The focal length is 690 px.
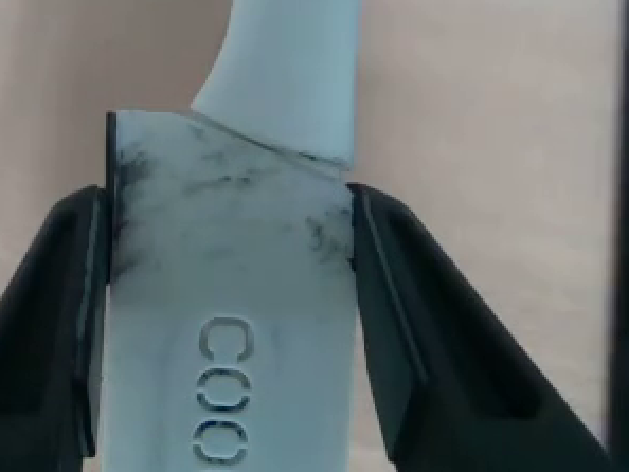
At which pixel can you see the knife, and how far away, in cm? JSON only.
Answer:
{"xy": [231, 269], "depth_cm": 12.8}

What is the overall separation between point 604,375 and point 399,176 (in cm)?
9.8

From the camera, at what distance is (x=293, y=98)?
134mm

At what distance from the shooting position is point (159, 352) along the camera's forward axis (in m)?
0.124

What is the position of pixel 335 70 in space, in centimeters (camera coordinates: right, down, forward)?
(0.3, -3.2, 13.7)

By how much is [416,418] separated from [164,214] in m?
0.058

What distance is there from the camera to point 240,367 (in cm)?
12.7

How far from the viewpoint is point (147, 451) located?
123 millimetres

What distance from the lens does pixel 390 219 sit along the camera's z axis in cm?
12.4

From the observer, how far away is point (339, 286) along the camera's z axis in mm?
133

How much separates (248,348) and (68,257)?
0.126 ft

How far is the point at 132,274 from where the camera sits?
124mm

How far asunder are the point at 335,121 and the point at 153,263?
0.044 meters

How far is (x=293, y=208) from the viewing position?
0.132m

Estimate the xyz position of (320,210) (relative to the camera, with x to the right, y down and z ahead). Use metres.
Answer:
(0.001, -0.005, 0.133)
